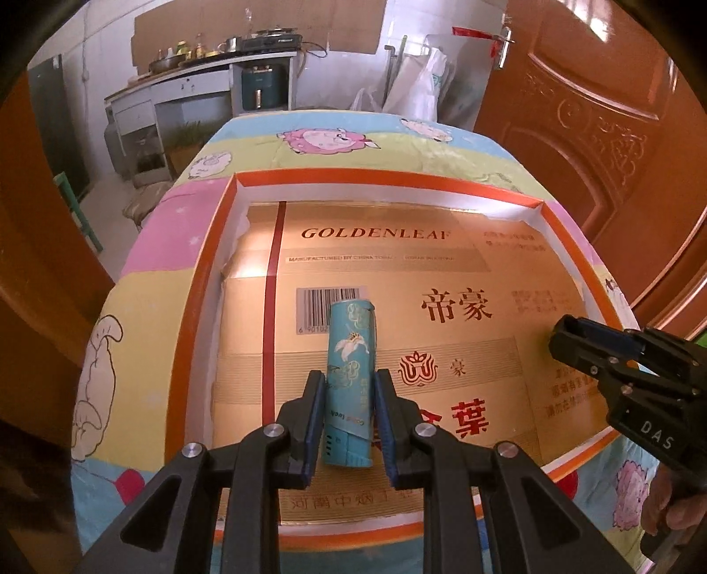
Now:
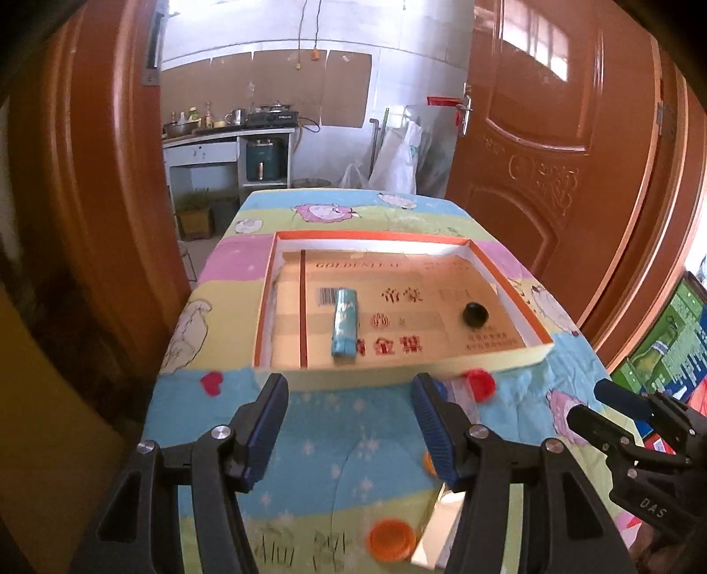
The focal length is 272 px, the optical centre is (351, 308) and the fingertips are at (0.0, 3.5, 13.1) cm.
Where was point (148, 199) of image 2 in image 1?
out of view
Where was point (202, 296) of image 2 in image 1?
[113, 307]
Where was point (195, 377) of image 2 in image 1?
[109, 475]
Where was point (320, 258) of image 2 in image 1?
[311, 218]
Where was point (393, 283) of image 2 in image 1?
[441, 277]
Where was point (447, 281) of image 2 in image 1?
[522, 274]
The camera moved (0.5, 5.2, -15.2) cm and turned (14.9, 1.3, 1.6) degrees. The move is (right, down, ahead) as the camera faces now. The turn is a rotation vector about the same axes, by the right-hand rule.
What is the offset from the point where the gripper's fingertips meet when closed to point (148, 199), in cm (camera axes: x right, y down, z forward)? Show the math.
Match in image 1: out of view, so can't triangulate
Depth ≈ 18.2 cm
Right of the camera ≈ -18.5 cm
Down from the camera ≈ -10.0 cm
From the fingertips = (right, down, depth) - fingertips = (-18.5, -10.0, 18.2) - (0.0, 3.5, 13.1) = (-18.5, -13.5, 5.1) cm
Is that point where the fingertips would close? no
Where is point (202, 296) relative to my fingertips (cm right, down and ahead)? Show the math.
Match in image 1: (113, 307)
Lens distortion: too large to triangulate
Depth ≈ 27.9 cm
Right of the camera ≈ -17.1 cm
Down from the camera ≈ -1.4 cm
From the fingertips = (right, down, depth) - fingertips = (-17.1, -1.4, 27.9) - (0.0, 3.5, 13.1) = (-17.1, -4.9, 14.8) cm
Is that point where the fingertips would close? no
